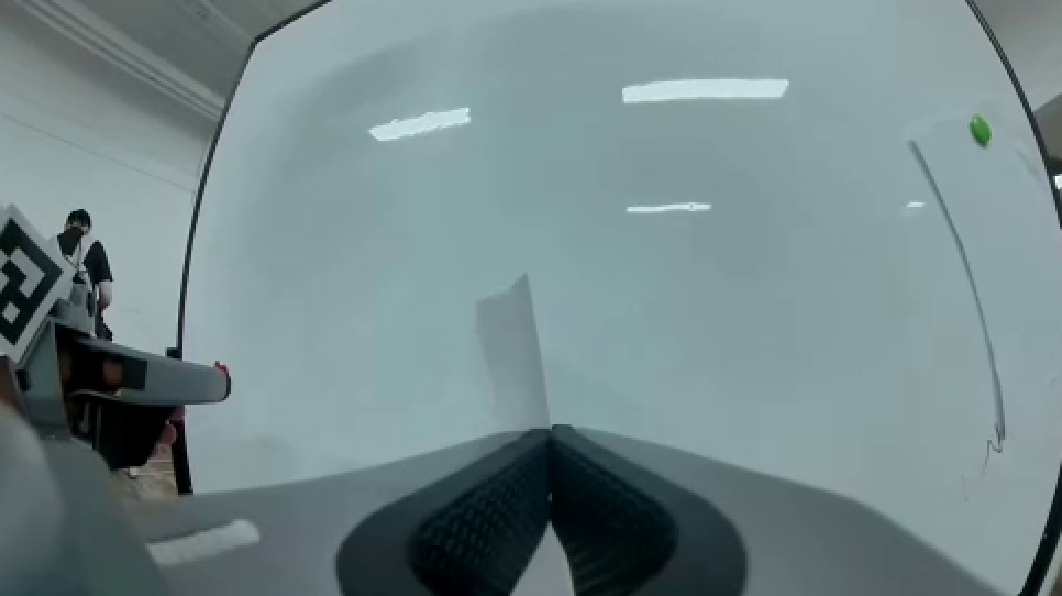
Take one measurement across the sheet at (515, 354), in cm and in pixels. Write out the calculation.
Real span ≈ 4.1 cm
Endpoints: (484, 360), (539, 351)
Span in the image = √((539 - 484)² + (360 - 351)²) = 56 px
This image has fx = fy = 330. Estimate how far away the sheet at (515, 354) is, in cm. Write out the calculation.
Distance = focal length × real span / span in the image = 330 × 4.1 / 56 = 24.2 cm
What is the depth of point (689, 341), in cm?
20.7
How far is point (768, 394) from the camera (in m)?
0.19
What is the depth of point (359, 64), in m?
0.33
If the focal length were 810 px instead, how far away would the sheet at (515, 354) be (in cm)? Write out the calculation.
Distance = focal length × real span / span in the image = 810 × 4.1 / 56 = 59.3 cm
